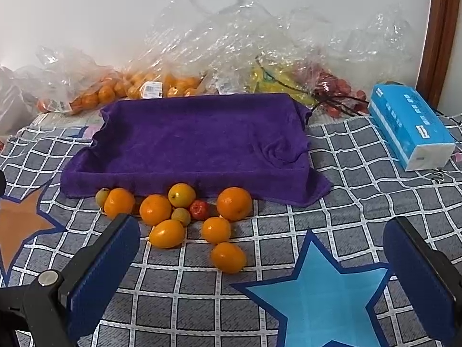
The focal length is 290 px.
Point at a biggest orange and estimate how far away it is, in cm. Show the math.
Position in the image: (233, 204)
Endpoints: (216, 204), (251, 204)
Span in the image = 251 - 216 = 35 px
Physical span ≈ 4.2 cm
Distance from the camera = focal length · physical span / span in the image = 290 · 4.2 / 35 = 34.8 cm
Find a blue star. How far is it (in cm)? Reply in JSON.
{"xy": [323, 307], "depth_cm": 24.8}
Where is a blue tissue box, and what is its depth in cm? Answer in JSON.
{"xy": [418, 139], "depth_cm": 37.4}
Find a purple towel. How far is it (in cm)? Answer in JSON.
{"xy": [212, 143], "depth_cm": 46.4}
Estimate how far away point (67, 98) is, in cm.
45.6
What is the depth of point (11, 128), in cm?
54.7
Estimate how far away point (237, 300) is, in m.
0.253
